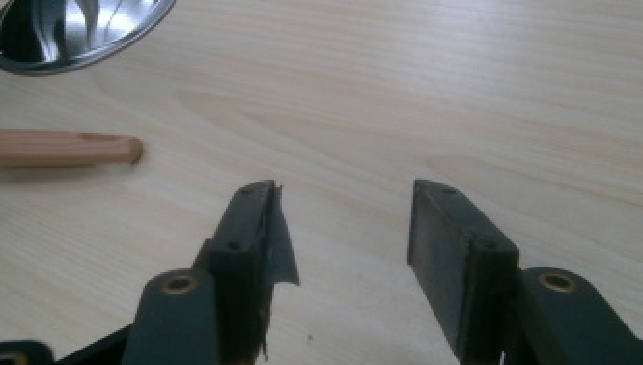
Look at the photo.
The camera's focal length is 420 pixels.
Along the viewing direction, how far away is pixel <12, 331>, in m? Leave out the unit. 0.177
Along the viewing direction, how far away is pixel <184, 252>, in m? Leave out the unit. 0.187
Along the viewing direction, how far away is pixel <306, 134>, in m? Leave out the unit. 0.216
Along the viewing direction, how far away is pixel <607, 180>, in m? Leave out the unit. 0.181
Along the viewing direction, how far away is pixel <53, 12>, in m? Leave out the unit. 0.290
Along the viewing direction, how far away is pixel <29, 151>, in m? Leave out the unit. 0.208
